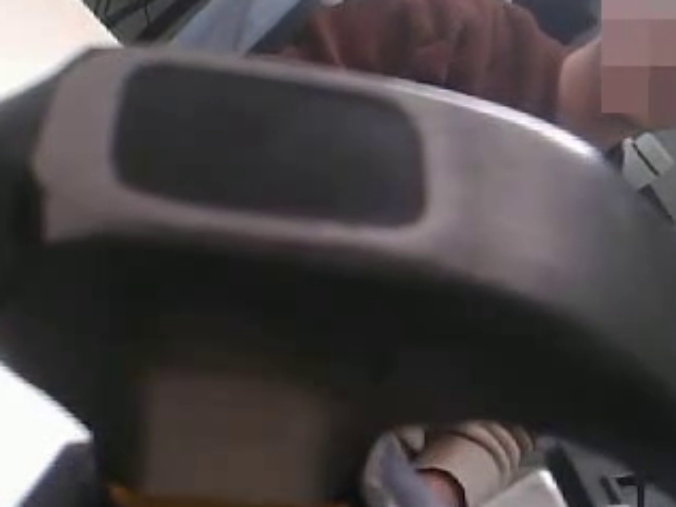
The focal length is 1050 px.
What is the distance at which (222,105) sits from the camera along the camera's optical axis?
0.07 meters

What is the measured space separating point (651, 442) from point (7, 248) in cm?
4.4

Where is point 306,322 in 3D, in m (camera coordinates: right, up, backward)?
(-0.002, -0.004, -0.065)

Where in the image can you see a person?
(506, 30)

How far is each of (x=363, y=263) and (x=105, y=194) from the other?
0.052 feet

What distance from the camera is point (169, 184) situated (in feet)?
0.20

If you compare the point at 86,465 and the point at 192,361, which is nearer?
the point at 192,361

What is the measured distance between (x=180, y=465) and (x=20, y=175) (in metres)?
0.03

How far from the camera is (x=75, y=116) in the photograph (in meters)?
0.06

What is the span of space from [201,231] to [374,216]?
1.1 cm

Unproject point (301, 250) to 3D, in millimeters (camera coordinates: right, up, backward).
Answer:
(-2, 0, -62)

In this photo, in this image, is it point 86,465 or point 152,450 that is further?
point 86,465

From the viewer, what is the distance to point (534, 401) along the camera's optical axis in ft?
0.23

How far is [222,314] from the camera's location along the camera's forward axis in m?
0.06

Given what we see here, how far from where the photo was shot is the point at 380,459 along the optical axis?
11.1 cm

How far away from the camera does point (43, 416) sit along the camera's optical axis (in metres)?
0.48

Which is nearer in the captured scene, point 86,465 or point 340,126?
point 340,126

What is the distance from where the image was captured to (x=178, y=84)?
0.07 metres
